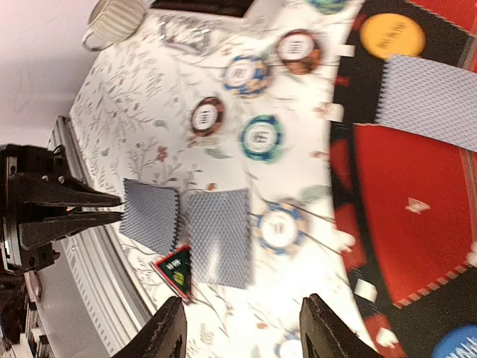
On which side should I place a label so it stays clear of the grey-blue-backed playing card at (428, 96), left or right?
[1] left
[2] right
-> [1] left
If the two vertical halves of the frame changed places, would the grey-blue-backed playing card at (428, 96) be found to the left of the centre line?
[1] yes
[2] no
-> [1] yes
